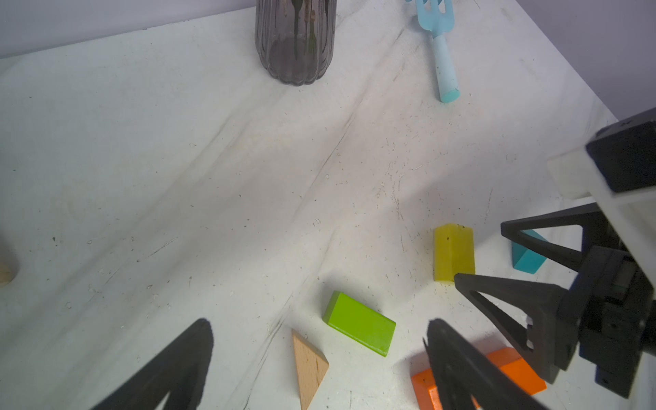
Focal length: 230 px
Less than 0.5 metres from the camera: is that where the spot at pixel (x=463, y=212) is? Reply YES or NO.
YES
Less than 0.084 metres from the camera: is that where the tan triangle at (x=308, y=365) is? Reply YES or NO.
NO
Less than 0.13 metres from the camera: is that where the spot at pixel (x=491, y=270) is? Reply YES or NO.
NO
